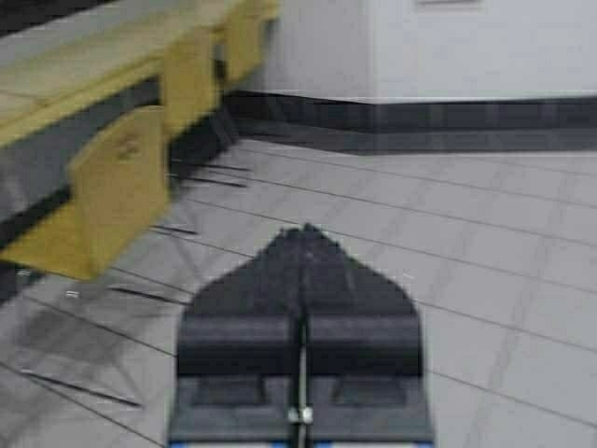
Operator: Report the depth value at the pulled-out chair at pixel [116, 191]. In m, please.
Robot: 1.53 m.
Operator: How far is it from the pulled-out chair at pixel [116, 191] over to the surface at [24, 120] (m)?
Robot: 0.62 m.
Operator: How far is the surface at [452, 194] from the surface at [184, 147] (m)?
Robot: 1.40 m.
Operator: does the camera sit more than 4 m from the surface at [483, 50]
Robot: No.
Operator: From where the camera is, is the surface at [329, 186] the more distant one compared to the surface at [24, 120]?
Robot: Yes.
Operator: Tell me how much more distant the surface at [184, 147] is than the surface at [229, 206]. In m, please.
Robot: 0.48 m.
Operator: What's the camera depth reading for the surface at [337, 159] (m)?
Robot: 2.92 m.
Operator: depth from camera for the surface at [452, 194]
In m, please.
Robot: 2.52 m.
